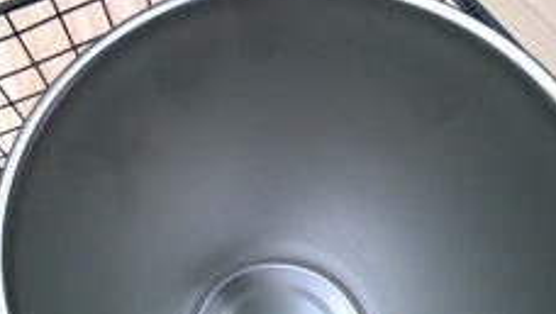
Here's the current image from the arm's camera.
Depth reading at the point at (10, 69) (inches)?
8.9
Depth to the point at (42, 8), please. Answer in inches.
9.6
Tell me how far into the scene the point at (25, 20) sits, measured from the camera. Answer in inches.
9.5
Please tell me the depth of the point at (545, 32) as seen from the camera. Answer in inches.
9.7
